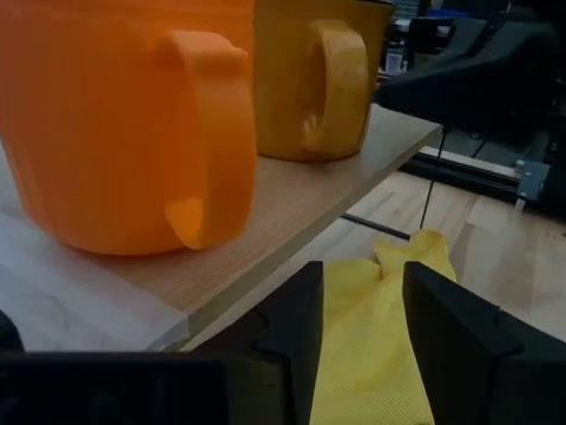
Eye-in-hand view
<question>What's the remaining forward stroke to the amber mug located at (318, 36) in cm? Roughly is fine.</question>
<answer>13 cm</answer>
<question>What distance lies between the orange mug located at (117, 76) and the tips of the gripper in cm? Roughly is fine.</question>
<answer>9 cm</answer>
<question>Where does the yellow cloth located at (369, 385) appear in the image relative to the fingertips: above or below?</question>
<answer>below</answer>
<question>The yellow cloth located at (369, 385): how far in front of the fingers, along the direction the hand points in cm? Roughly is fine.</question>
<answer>10 cm</answer>
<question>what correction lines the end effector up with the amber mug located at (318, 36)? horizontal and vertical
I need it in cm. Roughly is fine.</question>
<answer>left 2 cm, up 8 cm</answer>
